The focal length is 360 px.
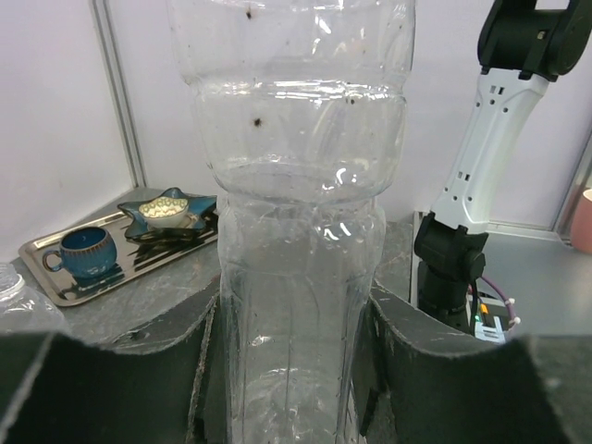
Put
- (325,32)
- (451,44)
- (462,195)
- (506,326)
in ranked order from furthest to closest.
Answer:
(451,44) → (506,326) → (462,195) → (325,32)

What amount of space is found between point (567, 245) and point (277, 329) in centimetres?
80.8

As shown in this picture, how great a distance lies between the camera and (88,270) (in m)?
0.596

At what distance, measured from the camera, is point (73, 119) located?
77.8 centimetres

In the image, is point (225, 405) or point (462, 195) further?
point (462, 195)

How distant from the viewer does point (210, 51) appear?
8.1cm

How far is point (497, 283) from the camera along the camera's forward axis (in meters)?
0.607

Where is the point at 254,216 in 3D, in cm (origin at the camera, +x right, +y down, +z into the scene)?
(-1.1, -0.2, 8.9)

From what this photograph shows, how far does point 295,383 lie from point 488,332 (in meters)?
0.499

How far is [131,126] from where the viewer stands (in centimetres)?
91.5

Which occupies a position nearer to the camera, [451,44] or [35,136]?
[451,44]

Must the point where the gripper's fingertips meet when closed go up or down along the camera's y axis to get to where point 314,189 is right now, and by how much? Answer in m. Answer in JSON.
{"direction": "up", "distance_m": 0.027}

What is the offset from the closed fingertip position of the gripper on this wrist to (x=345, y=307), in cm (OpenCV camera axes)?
(1.4, 0.5, -4.8)

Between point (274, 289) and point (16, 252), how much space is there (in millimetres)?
818

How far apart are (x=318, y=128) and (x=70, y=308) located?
60.7 centimetres

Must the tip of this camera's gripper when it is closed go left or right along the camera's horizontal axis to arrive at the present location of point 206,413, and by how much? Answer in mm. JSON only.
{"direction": "left", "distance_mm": 21}

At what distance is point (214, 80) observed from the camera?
0.273ft

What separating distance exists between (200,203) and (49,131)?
33.2cm

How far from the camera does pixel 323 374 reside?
105 millimetres

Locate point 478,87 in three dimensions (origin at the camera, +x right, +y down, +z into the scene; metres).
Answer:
(0.209, -0.161, 0.424)

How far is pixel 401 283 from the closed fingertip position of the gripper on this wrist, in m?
0.497

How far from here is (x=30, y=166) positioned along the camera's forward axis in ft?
2.305

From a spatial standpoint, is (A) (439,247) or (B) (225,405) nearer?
(B) (225,405)

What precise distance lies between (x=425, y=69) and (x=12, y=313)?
2.360ft

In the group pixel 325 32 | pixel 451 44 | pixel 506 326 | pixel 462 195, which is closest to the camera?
pixel 325 32

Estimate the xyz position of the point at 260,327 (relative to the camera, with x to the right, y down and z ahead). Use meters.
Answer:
(-0.011, 0.029, 0.100)

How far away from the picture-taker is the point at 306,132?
0.272 ft
